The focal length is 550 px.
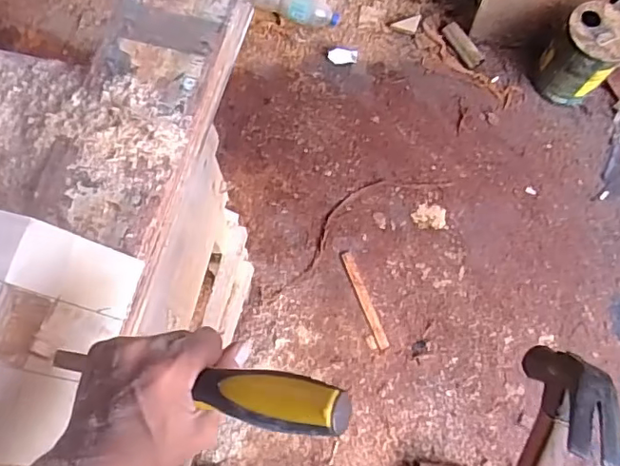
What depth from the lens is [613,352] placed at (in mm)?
1327

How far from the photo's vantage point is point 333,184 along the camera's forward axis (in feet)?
4.673

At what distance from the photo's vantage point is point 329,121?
4.874ft

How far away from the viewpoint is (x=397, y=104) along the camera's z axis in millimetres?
1516

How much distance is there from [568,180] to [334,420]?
1.379 m

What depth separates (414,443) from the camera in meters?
1.252

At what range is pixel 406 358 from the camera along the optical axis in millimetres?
1307

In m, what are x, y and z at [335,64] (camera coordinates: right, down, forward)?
(0.071, -0.476, 1.555)

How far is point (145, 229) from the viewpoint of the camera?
1.651 ft

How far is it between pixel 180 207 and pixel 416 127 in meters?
1.066

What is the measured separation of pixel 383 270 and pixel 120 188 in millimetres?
934

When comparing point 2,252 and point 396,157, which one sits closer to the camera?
point 2,252

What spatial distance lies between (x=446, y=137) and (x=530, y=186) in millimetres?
257

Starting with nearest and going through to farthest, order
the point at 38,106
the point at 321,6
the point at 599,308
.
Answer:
the point at 38,106
the point at 599,308
the point at 321,6

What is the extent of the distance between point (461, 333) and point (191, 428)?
1087 mm

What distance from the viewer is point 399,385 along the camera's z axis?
4.221 feet

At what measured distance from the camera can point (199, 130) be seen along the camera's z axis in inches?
21.92

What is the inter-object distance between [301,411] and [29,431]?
0.768ft

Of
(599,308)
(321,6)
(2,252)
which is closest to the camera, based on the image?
(2,252)

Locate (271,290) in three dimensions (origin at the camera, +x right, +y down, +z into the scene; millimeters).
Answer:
(-93, 140, 1339)

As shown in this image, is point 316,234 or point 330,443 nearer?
point 330,443

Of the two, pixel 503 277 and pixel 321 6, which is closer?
pixel 503 277

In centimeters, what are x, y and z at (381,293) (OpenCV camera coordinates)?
(17.6, 14.8, 134.5)
